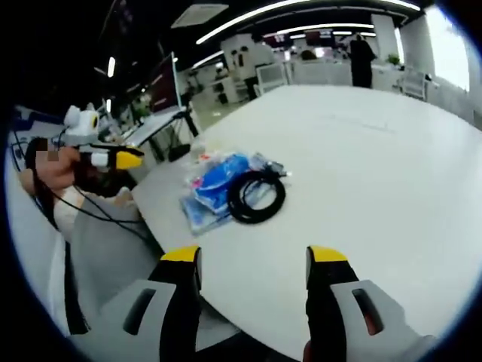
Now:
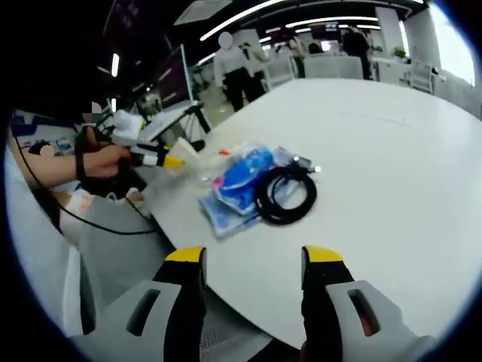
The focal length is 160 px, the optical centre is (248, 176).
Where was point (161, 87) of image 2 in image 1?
[153, 91]
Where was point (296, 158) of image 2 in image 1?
[269, 163]
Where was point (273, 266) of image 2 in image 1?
[240, 261]
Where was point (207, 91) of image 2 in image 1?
[201, 95]
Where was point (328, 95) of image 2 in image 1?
[314, 102]
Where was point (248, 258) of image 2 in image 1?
[218, 252]
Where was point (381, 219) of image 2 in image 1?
[349, 222]
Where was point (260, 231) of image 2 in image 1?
[231, 228]
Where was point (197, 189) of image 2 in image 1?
[180, 189]
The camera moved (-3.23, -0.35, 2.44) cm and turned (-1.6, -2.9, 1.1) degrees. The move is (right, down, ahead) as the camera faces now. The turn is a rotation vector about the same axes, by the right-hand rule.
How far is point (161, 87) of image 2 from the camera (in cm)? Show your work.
Same point in image 1: (153, 91)
Lens distortion: too large to triangulate
Estimated depth: about 61.8 cm
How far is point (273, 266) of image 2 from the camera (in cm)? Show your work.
Same point in image 1: (240, 261)
Lens distortion: too large to triangulate
Estimated depth: about 18.8 cm
